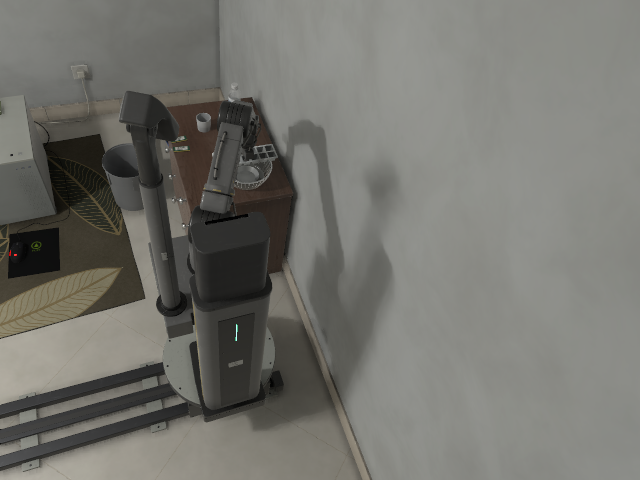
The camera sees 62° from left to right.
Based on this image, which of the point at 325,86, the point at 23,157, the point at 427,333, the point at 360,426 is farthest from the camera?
the point at 23,157

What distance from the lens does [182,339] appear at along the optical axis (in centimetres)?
210.2

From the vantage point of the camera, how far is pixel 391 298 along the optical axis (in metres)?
1.533

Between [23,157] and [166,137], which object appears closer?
[166,137]

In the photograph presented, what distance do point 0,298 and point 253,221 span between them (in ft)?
5.597

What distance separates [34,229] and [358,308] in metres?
1.750

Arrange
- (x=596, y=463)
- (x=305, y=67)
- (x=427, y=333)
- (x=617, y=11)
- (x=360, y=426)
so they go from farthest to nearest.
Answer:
(x=360, y=426)
(x=305, y=67)
(x=427, y=333)
(x=596, y=463)
(x=617, y=11)

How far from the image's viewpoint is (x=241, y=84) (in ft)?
9.043

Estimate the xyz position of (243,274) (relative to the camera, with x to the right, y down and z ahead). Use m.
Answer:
(-0.188, 0.085, 1.311)

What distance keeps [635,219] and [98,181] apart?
2674 mm

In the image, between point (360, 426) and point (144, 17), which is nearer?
point (360, 426)

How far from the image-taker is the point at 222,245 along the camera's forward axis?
1207 mm

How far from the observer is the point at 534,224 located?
91.6 centimetres

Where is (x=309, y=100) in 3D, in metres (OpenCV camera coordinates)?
(-0.036, -0.484, 1.846)

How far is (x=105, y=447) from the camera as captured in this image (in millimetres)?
2059

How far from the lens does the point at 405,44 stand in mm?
1189

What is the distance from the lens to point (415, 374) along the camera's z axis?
58.41 inches

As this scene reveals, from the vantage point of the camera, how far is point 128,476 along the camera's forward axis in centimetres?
200.9

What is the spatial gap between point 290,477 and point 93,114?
91.09 inches

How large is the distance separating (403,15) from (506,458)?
38.87 inches

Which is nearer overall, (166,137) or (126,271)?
(166,137)

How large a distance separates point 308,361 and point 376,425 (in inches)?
23.13

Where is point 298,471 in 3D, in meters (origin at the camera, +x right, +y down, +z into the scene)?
(-0.085, 0.914, 2.102)
